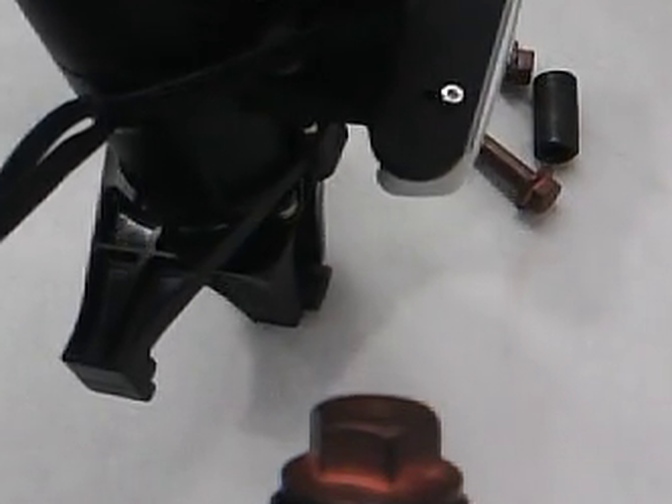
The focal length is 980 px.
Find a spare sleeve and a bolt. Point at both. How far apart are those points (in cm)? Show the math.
Spare sleeve: pixel (557, 116), depth ≈ 39.2 cm
Bolt: pixel (373, 448), depth ≈ 10.5 cm
Gap in the image plane ≈ 10.7 cm
Depth gap = 39.2 − 10.5 = 28.7 cm
Total distance = √(gap in the image plane² + depth gap²) = √(10.7² + 28.7²) = 30.6 cm
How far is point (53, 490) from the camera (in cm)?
34.1
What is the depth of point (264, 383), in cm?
35.9
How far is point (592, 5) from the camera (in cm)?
43.4
